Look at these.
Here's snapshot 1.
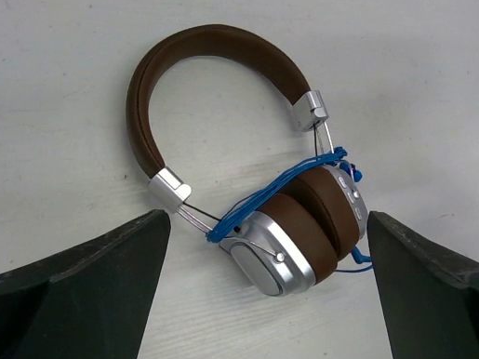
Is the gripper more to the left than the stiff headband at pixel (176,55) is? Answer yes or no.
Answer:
no
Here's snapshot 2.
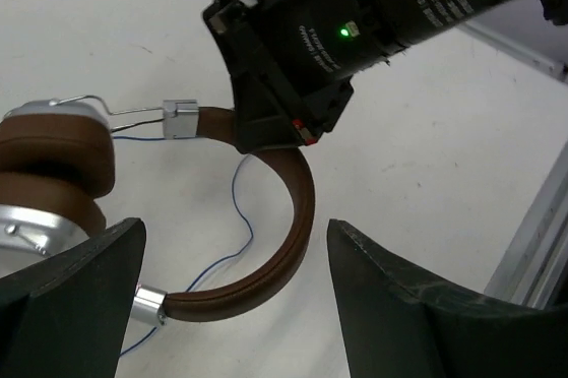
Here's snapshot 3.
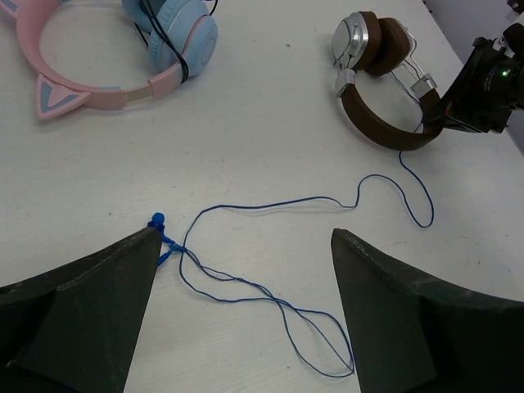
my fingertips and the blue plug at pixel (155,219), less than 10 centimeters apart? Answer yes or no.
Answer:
no
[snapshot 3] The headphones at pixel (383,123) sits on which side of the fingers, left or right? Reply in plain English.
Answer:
Relative to my fingers, the headphones at pixel (383,123) is on my right.
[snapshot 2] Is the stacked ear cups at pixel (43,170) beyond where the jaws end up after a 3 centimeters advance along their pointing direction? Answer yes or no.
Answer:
yes
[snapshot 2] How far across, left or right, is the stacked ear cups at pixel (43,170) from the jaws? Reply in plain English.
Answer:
The lateral move that lines the hand up with the stacked ear cups at pixel (43,170) is 11.3 centimeters left.
